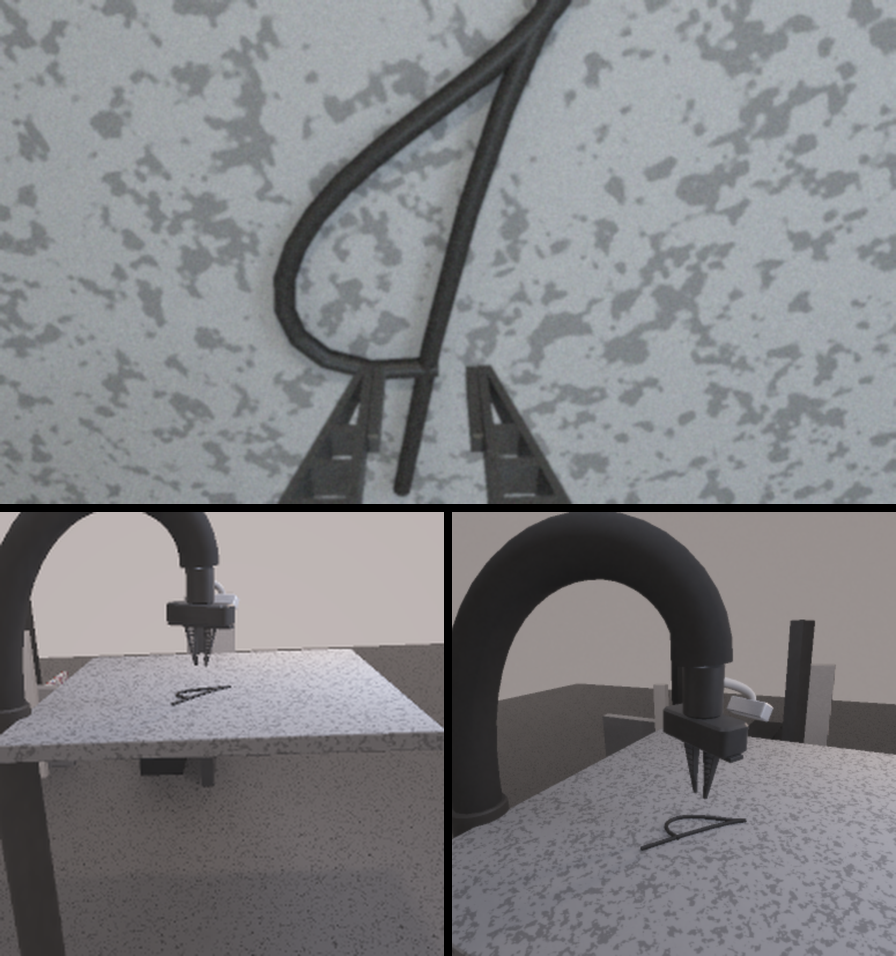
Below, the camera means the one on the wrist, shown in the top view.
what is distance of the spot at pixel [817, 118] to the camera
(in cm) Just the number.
16.3

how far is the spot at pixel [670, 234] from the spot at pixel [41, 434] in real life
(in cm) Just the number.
21.6

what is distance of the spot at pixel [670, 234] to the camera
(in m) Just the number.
0.180

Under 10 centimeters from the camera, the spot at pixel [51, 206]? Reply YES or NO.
NO

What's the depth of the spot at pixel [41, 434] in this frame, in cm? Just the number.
22.1

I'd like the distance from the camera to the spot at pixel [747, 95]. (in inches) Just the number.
6.3

